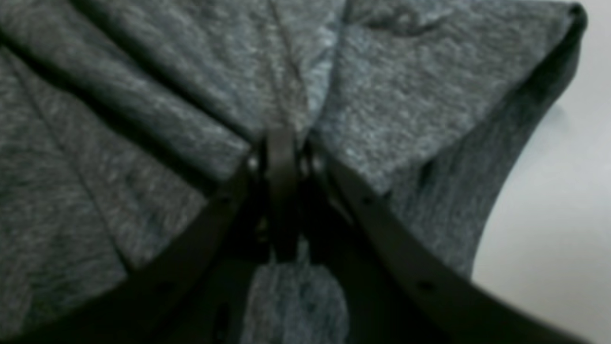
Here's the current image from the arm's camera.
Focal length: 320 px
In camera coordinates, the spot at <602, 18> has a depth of 6 in.
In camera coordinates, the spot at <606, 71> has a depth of 6 in.
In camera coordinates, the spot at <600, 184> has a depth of 6 in.
